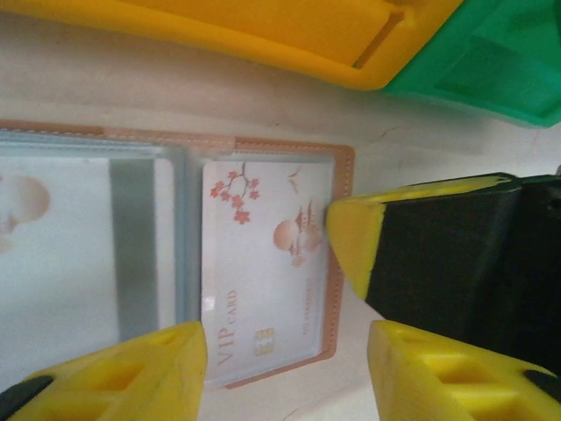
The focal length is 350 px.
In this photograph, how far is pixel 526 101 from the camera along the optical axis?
0.514 ft

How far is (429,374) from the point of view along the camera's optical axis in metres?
0.06

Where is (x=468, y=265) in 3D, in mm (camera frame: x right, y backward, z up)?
(53, -97, -16)

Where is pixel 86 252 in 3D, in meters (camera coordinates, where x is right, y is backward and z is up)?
(-0.058, -0.102, -0.013)

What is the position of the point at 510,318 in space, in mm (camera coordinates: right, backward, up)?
(65, -97, -31)

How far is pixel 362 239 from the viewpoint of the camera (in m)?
0.12

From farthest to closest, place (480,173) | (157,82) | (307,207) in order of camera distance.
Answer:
(480,173)
(307,207)
(157,82)

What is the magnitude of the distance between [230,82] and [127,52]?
3.5 cm

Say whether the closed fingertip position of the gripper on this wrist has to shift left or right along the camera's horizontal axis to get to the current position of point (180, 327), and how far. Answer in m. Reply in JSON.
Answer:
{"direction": "left", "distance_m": 0.027}

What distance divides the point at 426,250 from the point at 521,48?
0.09m

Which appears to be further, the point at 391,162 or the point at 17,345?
the point at 391,162

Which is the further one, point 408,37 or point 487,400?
point 408,37

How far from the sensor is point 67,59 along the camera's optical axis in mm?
101

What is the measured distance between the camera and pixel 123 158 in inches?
4.07

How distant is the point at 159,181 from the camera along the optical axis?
109mm

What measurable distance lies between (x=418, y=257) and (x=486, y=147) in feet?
0.47

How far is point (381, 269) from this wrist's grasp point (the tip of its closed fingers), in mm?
41

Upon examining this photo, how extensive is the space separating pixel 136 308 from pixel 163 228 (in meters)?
0.03

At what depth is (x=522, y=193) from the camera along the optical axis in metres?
0.09

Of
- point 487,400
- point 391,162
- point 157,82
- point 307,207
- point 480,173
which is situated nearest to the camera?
point 487,400

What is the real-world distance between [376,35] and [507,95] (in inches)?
3.25

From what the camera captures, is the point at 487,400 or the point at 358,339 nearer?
the point at 487,400

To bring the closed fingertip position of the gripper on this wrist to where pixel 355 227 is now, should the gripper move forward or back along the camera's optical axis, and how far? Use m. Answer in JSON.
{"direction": "forward", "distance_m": 0.029}

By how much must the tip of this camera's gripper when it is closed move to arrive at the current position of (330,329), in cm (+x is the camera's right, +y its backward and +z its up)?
(2.3, -7.6, -2.4)

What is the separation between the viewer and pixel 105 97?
108mm

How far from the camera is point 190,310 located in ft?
0.41

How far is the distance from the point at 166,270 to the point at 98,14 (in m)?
0.08
